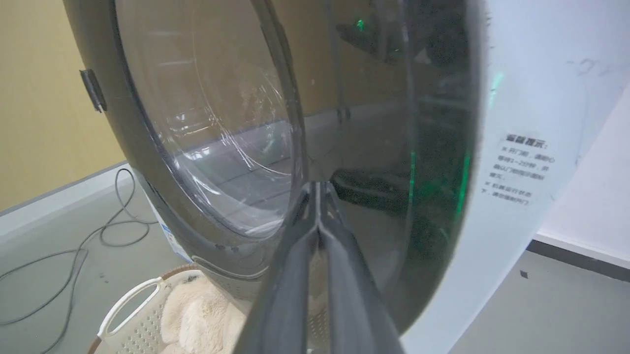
(1) Let me know the depth of pixel x=68, y=160.
a) 0.814 m
b) 0.442 m
Solution: a) 0.814 m
(2) Distance of pixel x=47, y=115 from the lens?
a) 0.492 m
b) 0.333 m
c) 0.726 m
d) 1.073 m
Solution: c) 0.726 m
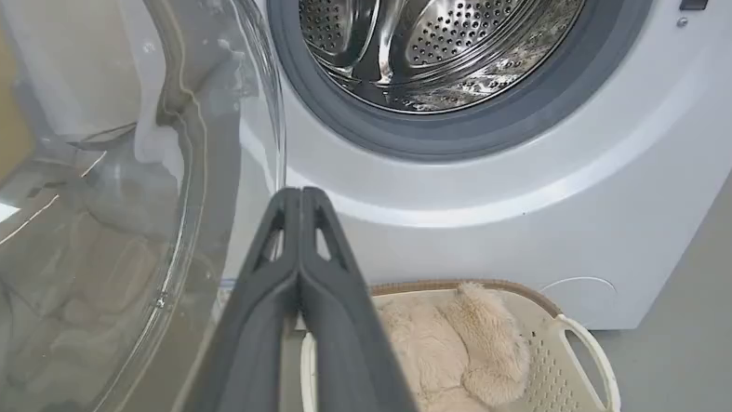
(3) Let me know the depth of pixel x=564, y=240.
a) 0.375 m
b) 0.865 m
c) 0.569 m
Solution: c) 0.569 m
(4) Distance of pixel x=450, y=5 from the lens?
a) 0.078 m
b) 0.166 m
c) 0.748 m
d) 0.352 m
Solution: c) 0.748 m
